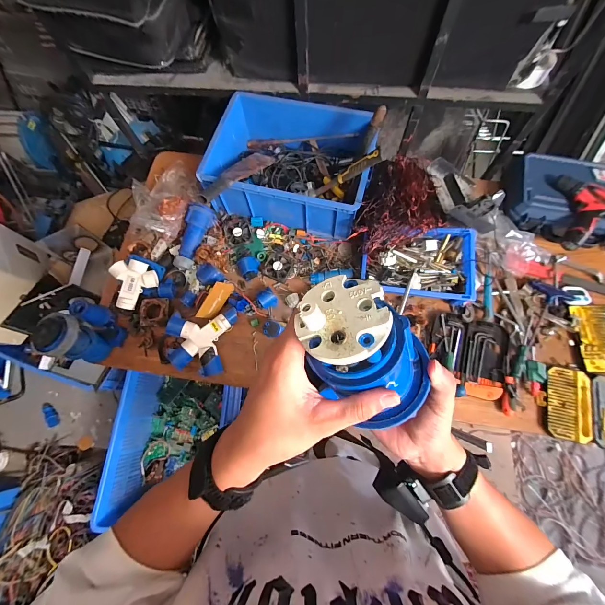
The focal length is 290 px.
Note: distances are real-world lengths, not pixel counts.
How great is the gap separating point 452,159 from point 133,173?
160.2 cm

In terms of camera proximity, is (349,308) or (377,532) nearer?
(349,308)

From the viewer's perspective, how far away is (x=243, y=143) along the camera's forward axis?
104.9 centimetres

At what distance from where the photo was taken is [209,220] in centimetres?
94.0

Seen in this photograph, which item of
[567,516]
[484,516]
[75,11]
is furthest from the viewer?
[567,516]

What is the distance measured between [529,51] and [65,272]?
1832mm

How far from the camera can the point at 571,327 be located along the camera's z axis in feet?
2.807

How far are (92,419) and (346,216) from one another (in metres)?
1.639

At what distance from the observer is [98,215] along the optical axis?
135.1cm

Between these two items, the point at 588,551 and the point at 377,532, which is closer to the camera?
the point at 377,532

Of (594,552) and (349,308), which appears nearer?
(349,308)

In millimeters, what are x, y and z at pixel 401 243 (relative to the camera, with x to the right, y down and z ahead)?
(297, -177, 867)

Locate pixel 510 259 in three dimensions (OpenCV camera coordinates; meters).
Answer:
(0.657, -0.135, 0.915)

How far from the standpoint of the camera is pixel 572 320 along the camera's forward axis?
856 millimetres

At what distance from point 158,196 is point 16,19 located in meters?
1.420

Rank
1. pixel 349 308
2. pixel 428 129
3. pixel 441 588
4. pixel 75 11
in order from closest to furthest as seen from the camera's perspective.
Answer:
pixel 349 308 < pixel 441 588 < pixel 75 11 < pixel 428 129

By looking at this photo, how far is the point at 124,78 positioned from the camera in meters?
0.988

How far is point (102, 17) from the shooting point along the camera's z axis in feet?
2.557

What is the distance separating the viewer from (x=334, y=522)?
0.327 meters

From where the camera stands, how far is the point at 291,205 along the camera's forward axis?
91.7cm

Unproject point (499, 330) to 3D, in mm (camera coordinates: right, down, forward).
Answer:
(576, 80, 847)

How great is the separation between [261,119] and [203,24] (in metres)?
0.341

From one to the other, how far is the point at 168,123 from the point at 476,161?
77.40 inches
